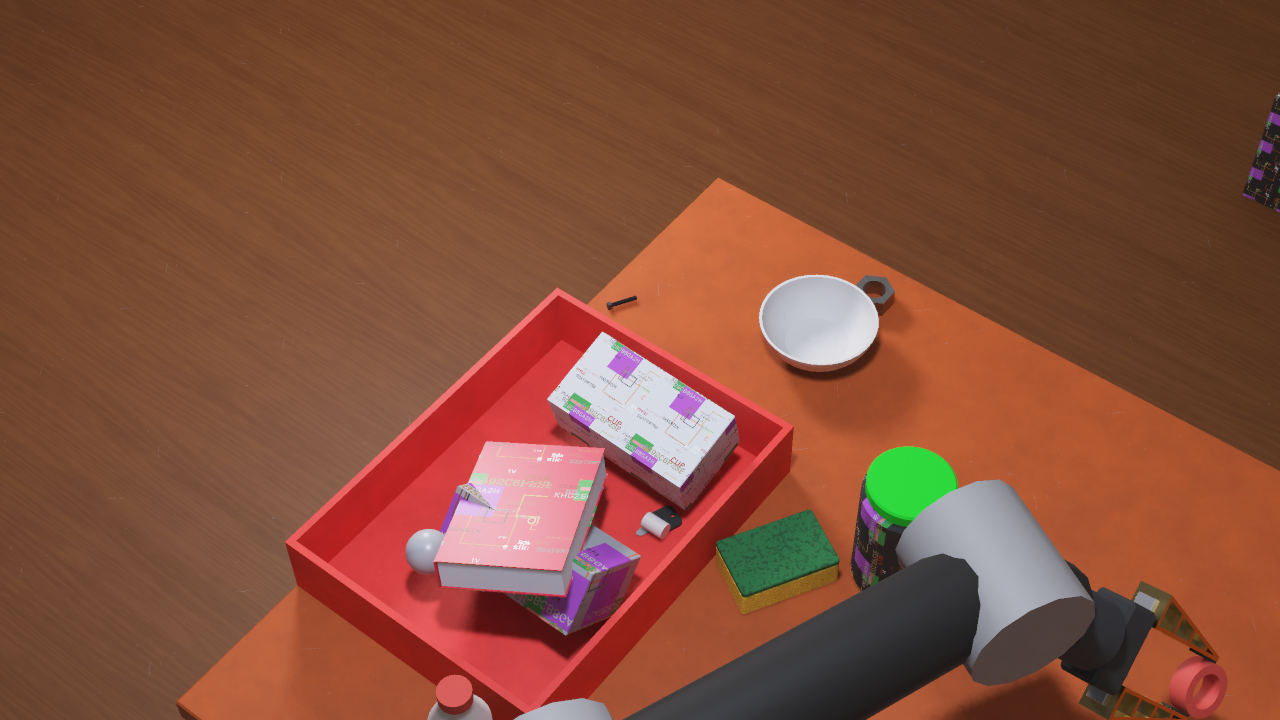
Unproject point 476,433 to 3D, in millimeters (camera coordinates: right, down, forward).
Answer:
(-168, 75, 1886)

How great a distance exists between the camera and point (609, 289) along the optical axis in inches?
79.26

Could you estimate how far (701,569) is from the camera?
177.7 cm

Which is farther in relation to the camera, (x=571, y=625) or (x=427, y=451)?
(x=427, y=451)

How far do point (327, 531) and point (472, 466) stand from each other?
174mm

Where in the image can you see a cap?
[655, 525]

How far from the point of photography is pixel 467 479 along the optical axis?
1849 millimetres

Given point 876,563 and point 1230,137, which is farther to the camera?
point 1230,137

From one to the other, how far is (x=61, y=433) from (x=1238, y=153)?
1.911 metres

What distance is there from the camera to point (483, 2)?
3.285 meters

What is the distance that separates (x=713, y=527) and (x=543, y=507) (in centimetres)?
17.0

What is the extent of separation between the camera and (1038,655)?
1386 millimetres

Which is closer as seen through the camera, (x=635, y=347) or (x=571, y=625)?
(x=571, y=625)

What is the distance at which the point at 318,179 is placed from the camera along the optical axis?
3.006 m

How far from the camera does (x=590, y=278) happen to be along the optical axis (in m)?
2.859

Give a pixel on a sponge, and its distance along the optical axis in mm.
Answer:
[776,561], 1742 mm

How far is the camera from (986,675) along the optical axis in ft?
4.503

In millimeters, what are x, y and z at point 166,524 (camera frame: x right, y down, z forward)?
(-664, 231, 2574)

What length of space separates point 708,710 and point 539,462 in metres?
0.536
